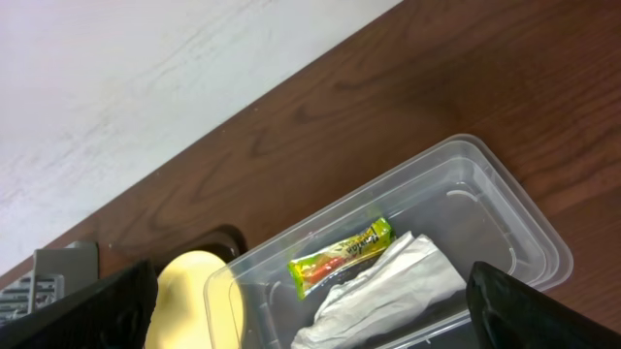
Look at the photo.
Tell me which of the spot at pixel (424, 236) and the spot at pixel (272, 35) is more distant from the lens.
spot at pixel (272, 35)
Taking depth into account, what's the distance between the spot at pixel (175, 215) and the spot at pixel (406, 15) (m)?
0.491
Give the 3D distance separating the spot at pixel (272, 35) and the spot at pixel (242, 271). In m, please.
0.325
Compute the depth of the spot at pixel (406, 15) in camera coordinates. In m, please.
0.453
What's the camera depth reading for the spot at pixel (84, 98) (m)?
0.435
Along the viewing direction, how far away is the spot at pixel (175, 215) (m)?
0.550
